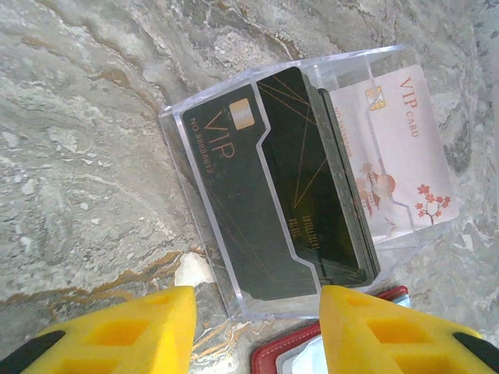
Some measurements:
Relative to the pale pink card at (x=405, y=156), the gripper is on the left.
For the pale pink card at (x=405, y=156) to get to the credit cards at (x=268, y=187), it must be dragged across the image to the left.
